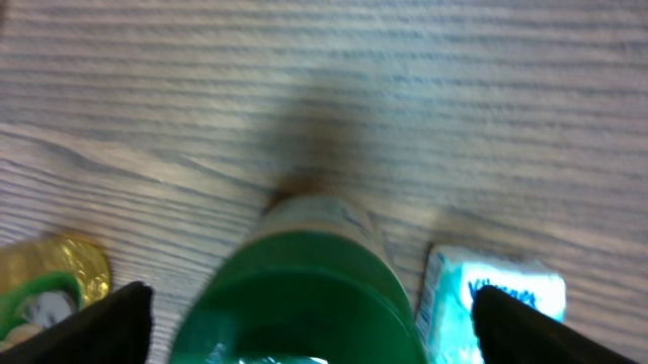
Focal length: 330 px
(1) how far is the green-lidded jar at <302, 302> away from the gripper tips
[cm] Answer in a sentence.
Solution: The separation between the fingertips and the green-lidded jar at <302, 302> measures 2.6cm.
